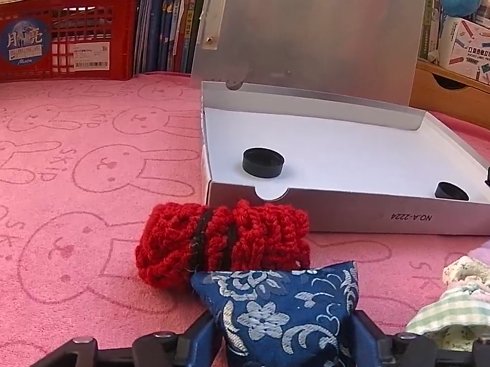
<question>Which side of centre would the grey box at (x=364, y=166) appear on in a copy of this photo wrongly mirrored left-to-right once, left or right?</question>
<answer>left</answer>
<question>With one ping from a sonar on the camera, would it pick up the echo off the blue flower pouch before the one off the black cap at (x=260, y=162)?</question>
<answer>yes</answer>
<question>For an observer way out past the blue flower pouch and the black cap at (x=260, y=162), facing the camera, which would be the foreground object, the blue flower pouch or the black cap at (x=260, y=162)?</question>
<answer>the black cap</answer>
